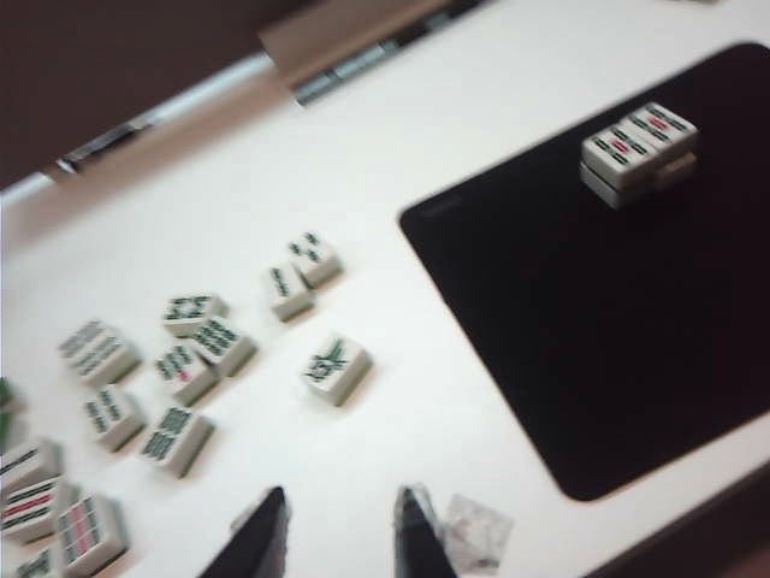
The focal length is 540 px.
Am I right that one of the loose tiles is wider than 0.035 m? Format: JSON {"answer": true}
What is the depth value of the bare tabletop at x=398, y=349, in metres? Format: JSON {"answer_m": 0.403}
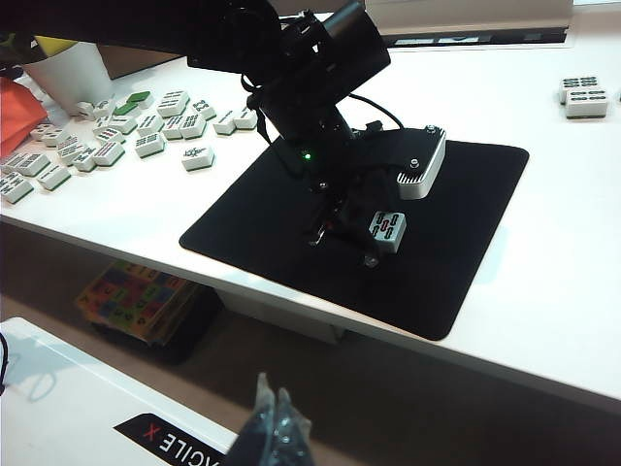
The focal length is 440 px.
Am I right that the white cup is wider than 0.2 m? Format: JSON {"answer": false}
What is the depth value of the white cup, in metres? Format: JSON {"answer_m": 0.906}
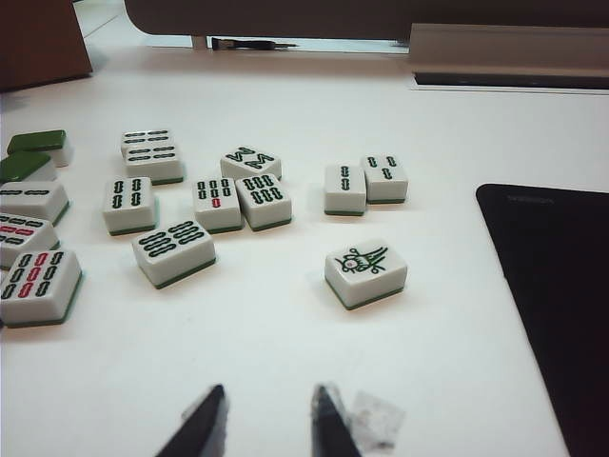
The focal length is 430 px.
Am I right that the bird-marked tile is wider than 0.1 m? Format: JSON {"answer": false}
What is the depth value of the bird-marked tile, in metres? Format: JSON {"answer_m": 0.262}
